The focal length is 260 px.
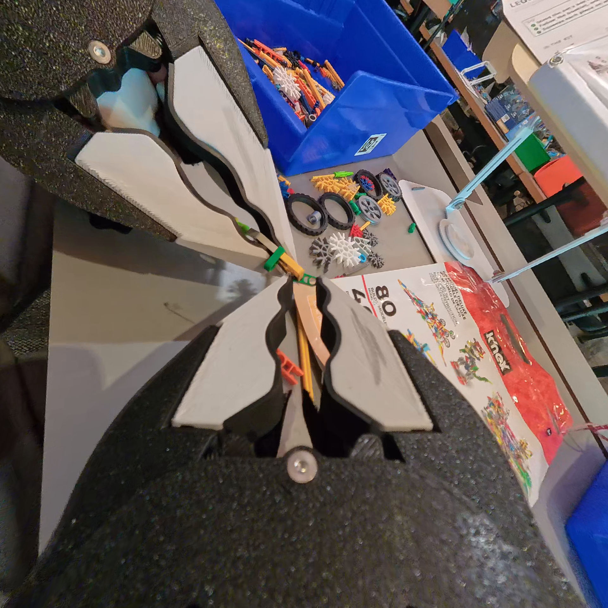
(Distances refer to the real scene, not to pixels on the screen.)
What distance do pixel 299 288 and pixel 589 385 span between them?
0.58 metres

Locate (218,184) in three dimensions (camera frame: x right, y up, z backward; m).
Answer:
(-0.053, 0.074, -0.157)

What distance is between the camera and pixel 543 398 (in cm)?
32.1

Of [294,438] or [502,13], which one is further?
[502,13]

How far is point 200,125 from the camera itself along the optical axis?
0.10 m

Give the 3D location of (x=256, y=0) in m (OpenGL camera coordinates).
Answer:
(-0.052, 0.334, -0.280)

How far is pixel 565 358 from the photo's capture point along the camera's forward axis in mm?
438

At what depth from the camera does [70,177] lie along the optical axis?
0.09 m

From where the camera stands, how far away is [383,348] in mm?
86

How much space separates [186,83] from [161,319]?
11.1 cm

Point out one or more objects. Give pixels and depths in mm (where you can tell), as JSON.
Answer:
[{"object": "grey table", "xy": [401, 250], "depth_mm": 310}, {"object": "small dark green connector", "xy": [307, 280]}, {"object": "orange connector", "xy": [288, 365], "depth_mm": 170}]

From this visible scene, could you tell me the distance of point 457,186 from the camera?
52.3 centimetres

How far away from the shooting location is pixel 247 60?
7.97 inches

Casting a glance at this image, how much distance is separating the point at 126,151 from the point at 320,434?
174 mm

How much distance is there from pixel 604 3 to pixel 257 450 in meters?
0.55

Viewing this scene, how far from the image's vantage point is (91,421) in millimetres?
114

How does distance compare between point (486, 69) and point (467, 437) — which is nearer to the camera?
point (467, 437)
